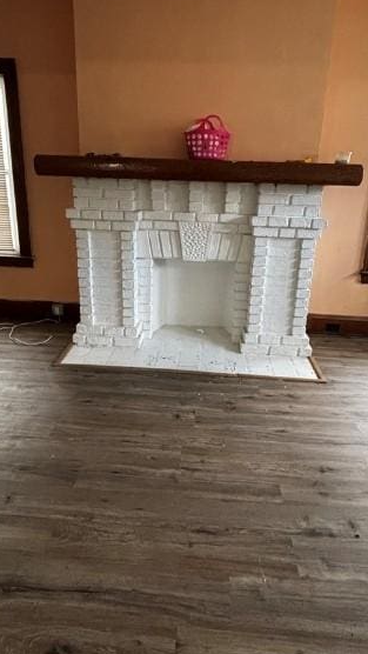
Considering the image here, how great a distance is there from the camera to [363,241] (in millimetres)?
2874

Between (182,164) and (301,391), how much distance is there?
1.47 metres

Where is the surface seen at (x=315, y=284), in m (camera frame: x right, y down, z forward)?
(1.01, -0.34, 3.01)

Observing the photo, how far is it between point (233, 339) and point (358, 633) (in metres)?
1.75

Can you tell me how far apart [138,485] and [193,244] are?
144 centimetres

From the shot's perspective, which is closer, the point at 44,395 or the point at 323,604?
the point at 323,604

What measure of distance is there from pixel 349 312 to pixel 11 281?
8.74 feet

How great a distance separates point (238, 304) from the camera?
2.67 metres

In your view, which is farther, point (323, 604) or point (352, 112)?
point (352, 112)

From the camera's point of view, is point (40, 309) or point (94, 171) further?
point (40, 309)

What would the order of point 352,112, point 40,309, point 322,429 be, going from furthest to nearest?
1. point 40,309
2. point 352,112
3. point 322,429

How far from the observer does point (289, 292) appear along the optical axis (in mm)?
2557

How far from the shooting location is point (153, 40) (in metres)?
2.14

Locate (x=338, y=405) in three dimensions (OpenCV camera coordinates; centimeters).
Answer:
(85, 42, 224)

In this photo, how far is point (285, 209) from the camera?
2.33m

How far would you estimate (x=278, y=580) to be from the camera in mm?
1367

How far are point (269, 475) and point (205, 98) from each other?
2.07m

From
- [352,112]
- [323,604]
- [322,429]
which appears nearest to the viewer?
[323,604]

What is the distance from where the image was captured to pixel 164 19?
6.85ft

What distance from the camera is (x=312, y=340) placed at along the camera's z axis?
2978 millimetres

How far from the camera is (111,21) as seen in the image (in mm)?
2110

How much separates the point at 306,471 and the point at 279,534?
36 centimetres

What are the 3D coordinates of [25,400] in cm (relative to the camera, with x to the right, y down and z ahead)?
(-85, 38, 221)
